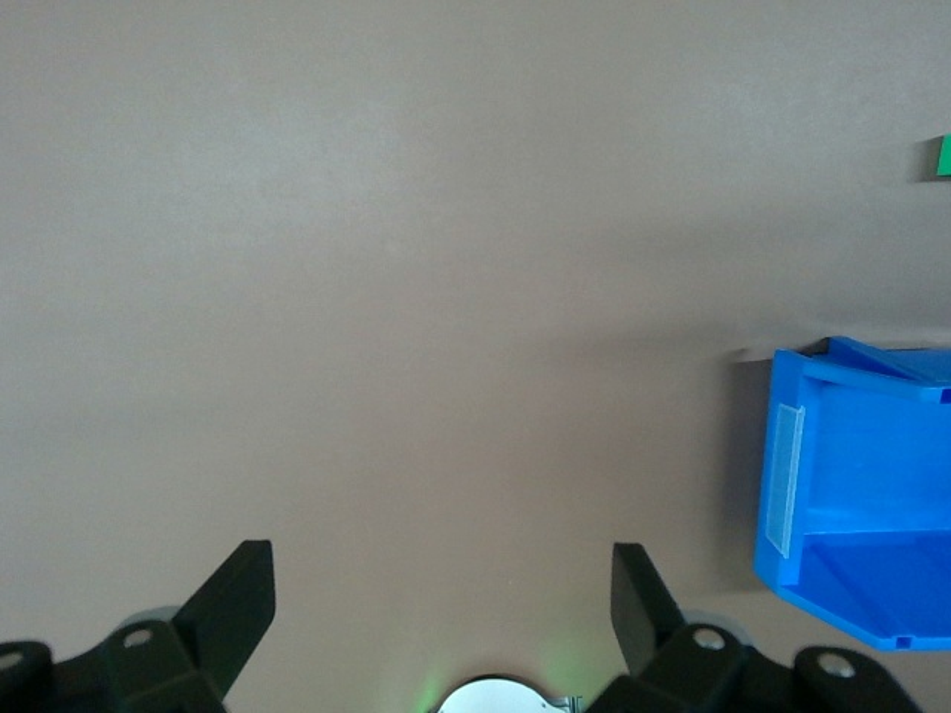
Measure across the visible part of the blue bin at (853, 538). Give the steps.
True size ≈ 27.5 cm
Edge pixels: (852, 340), (852, 635)
Apparent size = 635 − 340 = 295 px
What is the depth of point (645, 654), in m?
0.12
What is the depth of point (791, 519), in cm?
57.6
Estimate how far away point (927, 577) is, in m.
0.57
